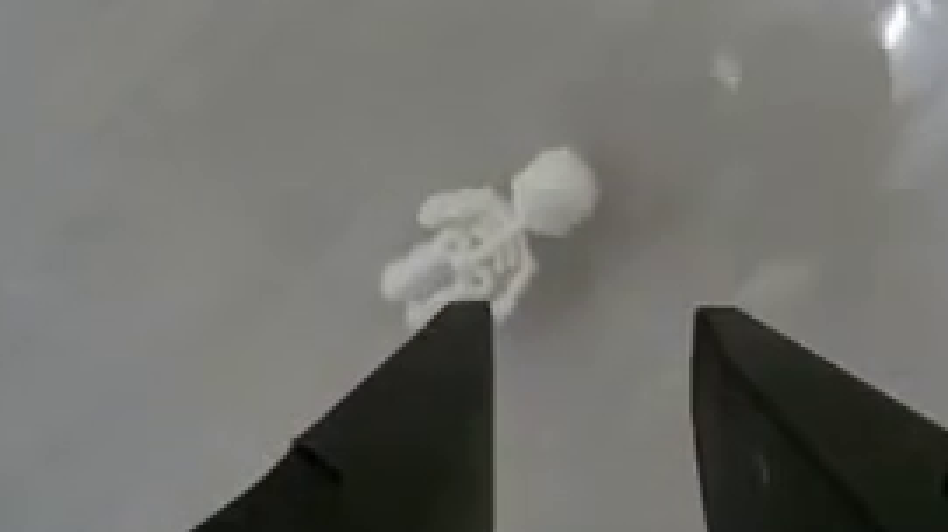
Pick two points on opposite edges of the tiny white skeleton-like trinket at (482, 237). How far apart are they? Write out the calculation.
True size ~ 3.6 cm
Edge pixels: (412, 326), (554, 149)
Apparent size = sqrt((554 - 412)**2 + (326 - 149)**2) = 227 px
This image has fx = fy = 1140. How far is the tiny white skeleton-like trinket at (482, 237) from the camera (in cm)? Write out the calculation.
Depth = focal length * true size / apparent size = 1140 * 3.6 / 227 = 18.1 cm
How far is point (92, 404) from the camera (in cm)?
18.6
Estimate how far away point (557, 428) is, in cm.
18.4
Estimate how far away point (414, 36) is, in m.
0.174
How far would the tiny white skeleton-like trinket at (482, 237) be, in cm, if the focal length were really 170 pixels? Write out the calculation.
Depth = focal length * true size / apparent size = 170 * 3.6 / 227 = 2.7 cm
